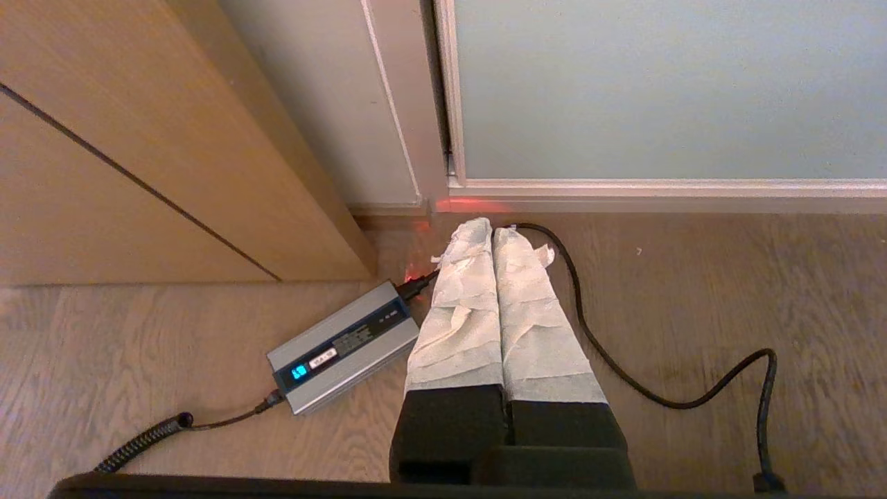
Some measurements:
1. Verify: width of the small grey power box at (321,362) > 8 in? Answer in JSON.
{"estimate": false}
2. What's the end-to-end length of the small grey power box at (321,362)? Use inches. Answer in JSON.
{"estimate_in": 8.7}
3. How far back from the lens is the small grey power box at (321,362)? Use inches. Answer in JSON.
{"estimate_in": 26.2}
